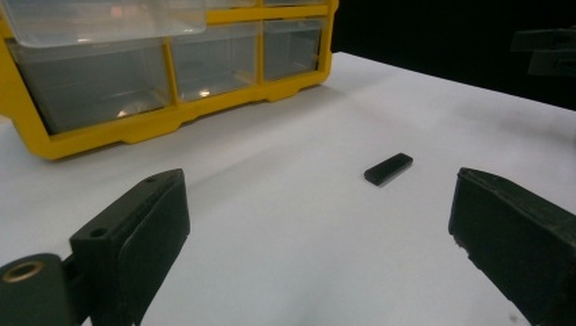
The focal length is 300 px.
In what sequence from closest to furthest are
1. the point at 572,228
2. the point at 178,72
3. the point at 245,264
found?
the point at 572,228, the point at 245,264, the point at 178,72

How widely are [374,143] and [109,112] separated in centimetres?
27.9

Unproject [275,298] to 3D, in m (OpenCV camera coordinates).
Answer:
(-0.007, 0.080, 0.172)

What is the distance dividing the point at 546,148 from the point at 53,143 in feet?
1.713

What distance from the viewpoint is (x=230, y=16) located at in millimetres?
324

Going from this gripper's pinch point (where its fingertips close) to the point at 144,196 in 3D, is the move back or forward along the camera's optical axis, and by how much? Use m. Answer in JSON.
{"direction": "back", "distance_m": 0.038}

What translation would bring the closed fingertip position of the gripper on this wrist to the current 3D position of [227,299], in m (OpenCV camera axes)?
(-0.045, 0.073, 0.057)

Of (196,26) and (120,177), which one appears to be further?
(120,177)

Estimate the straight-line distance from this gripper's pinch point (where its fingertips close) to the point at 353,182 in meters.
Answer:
0.166

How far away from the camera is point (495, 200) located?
75mm

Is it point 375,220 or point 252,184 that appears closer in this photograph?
point 375,220

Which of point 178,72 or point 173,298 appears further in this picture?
point 178,72

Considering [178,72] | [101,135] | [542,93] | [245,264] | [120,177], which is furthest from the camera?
[542,93]

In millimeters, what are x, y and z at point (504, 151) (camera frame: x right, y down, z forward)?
(251, -13, 336)

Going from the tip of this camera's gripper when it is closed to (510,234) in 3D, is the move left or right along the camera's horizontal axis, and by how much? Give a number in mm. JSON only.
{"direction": "right", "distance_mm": 43}

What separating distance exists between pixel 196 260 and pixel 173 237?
11.9 centimetres

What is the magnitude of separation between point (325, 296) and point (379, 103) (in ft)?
1.082

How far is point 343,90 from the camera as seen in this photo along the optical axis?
1.554 feet

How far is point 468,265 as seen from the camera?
200mm

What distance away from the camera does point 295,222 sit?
0.736 feet

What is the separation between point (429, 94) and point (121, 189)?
18.23 inches

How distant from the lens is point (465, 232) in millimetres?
85

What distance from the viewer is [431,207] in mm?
248

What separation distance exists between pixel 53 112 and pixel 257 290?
23.7 centimetres

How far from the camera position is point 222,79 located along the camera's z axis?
14.17 inches

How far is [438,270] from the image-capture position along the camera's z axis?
19.5 centimetres

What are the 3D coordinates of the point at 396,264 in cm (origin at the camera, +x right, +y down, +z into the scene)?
(7.4, 6.9, 19.7)
